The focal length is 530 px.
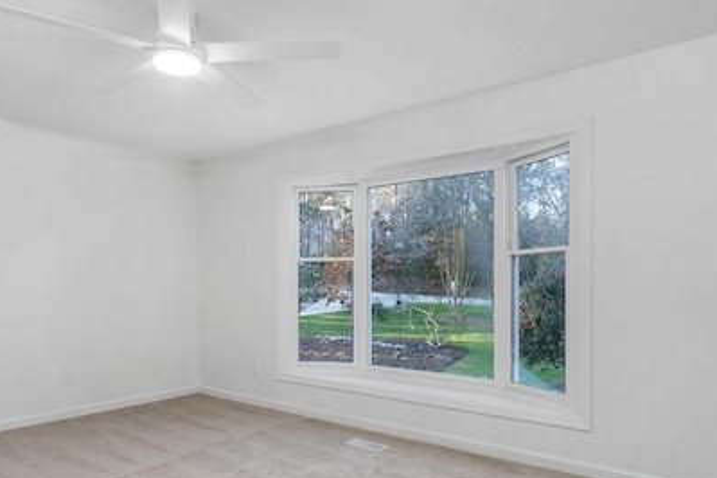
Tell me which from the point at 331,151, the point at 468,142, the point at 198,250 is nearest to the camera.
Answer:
the point at 468,142

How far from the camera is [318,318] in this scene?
16.1 feet

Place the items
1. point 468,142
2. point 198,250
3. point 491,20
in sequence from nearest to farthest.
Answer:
point 491,20, point 468,142, point 198,250

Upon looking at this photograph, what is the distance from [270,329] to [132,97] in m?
2.31

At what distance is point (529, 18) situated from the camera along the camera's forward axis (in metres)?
2.78

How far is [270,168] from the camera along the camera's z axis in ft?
16.4

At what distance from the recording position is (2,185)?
4032 mm

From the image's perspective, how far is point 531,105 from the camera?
142 inches

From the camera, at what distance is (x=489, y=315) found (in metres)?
4.03

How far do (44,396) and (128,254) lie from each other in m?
1.46

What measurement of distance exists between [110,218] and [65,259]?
58 cm

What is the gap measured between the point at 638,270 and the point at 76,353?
434 centimetres

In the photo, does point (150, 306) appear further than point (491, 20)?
Yes

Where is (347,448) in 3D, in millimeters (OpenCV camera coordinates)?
(-82, 1479, 3626)

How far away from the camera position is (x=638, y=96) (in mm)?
3229

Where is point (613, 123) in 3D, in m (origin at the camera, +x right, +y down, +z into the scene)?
(1.47, -0.66, 3.30)

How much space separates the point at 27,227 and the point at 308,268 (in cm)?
243

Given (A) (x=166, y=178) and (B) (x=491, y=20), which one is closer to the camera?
(B) (x=491, y=20)

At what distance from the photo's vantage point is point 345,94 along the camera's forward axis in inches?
146

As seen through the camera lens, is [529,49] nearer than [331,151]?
Yes

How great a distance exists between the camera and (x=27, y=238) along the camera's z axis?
13.6ft

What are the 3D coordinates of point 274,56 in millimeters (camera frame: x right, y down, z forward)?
(-368, -769, 2298)

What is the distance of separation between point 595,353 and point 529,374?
617mm
